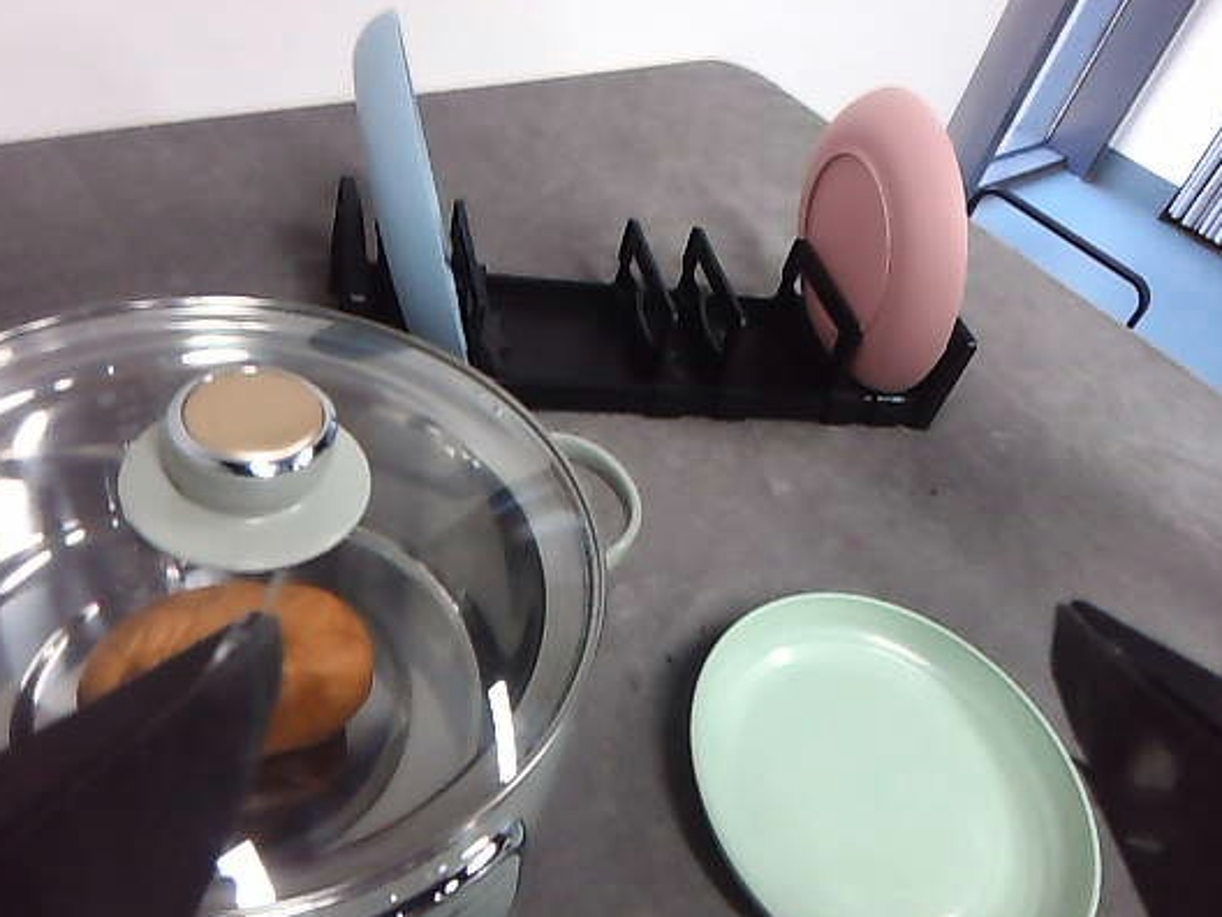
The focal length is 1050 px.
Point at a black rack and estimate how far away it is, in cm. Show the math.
Location: (635, 343)
Opposite edges: (699, 413), (716, 256)
Span in pixels = sqrt((716 - 699)^2 + (413 - 256)^2) = 158 px
Real span ≈ 11.0 cm
Depth = focal length * real span / span in pixels = 1050 * 11.0 / 158 = 73.1 cm
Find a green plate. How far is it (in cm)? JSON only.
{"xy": [892, 795], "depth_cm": 50.0}
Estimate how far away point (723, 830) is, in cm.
45.1
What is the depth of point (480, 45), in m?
0.95
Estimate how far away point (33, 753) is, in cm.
9.1
